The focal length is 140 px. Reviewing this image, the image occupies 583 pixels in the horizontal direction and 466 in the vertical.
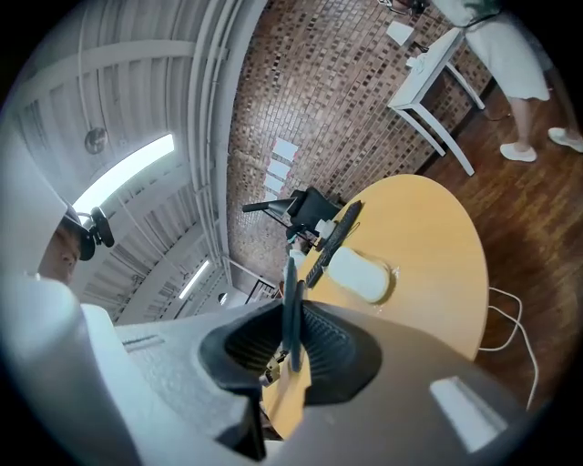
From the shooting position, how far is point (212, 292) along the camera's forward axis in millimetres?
4191

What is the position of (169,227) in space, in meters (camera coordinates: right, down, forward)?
(-2.452, -0.098, 2.175)

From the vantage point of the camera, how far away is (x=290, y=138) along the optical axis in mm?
1441

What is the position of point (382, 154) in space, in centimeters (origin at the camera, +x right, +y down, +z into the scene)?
(93.8, -83.5, 118.8)

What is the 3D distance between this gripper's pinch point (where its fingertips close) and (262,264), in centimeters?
418.3

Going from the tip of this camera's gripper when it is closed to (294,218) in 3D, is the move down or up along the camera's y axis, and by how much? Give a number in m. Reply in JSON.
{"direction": "up", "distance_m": 0.228}

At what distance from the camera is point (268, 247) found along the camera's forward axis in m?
3.270

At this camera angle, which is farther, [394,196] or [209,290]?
[209,290]

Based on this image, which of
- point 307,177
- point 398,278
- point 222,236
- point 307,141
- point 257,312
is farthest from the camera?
point 222,236

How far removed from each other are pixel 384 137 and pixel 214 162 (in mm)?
2514

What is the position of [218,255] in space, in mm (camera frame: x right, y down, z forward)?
(-2500, 744, 4187)

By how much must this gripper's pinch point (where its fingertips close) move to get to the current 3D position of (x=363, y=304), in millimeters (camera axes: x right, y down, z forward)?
(157, 102, 152)

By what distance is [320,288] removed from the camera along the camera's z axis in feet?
1.659

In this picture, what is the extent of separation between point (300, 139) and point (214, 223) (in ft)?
9.068

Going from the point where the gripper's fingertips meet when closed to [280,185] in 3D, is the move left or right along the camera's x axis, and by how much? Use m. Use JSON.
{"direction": "left", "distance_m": 0.192}

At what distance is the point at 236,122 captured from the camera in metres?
1.461

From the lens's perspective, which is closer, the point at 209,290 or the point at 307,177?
the point at 307,177

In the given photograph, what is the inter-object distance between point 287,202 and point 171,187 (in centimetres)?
194.6

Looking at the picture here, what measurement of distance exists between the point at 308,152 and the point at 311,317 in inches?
68.46

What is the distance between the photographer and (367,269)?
0.275 metres

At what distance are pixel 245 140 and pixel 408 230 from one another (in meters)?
2.084

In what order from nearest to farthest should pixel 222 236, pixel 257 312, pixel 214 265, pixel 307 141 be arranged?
1. pixel 257 312
2. pixel 307 141
3. pixel 222 236
4. pixel 214 265

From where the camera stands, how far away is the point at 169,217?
80.72 inches

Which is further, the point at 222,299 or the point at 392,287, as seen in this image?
the point at 222,299

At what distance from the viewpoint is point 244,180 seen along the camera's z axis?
2.129 meters

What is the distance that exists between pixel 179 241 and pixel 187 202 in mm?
924

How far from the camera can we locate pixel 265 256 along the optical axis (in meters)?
3.639
